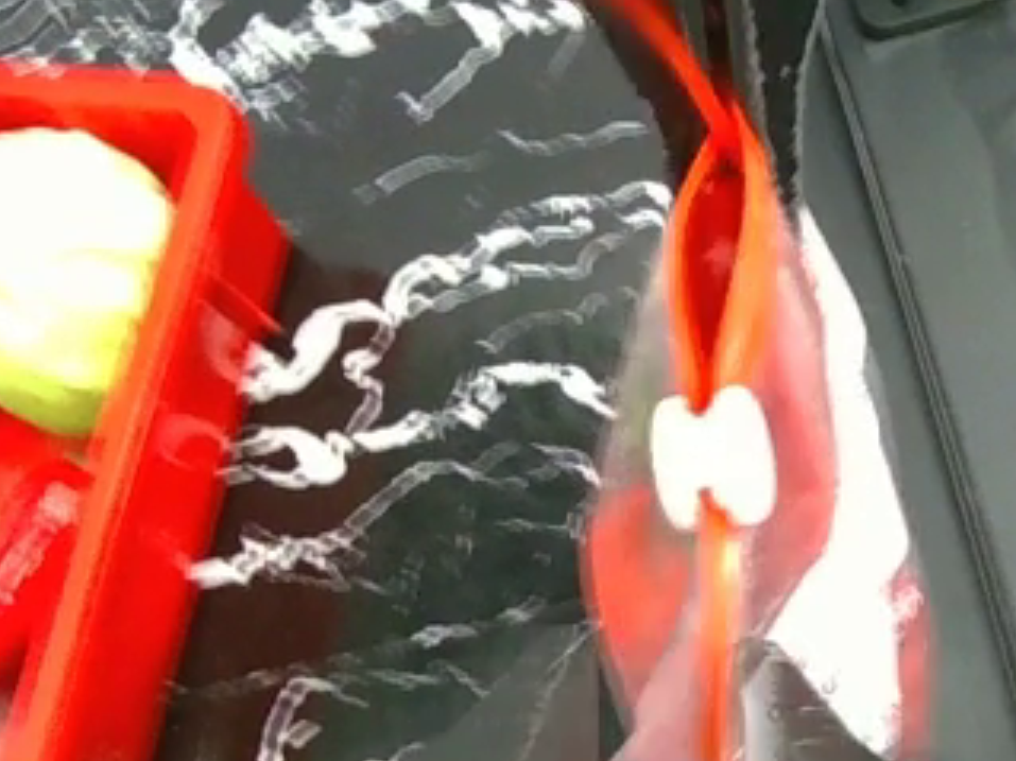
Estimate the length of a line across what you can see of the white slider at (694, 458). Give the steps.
Real size: about 1.5 cm
Edges: (650, 461), (771, 455)
Apparent size = sqrt((771 - 650)^2 + (461 - 455)^2) = 121 px
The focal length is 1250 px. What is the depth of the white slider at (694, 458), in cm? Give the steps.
Depth = focal length * real size / apparent size = 1250 * 1.5 / 121 = 15.5 cm
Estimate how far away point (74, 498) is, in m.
0.429
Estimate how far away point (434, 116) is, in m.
0.481
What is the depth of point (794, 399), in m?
0.168
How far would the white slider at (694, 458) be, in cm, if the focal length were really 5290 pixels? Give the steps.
Depth = focal length * real size / apparent size = 5290 * 1.5 / 121 = 65.6 cm
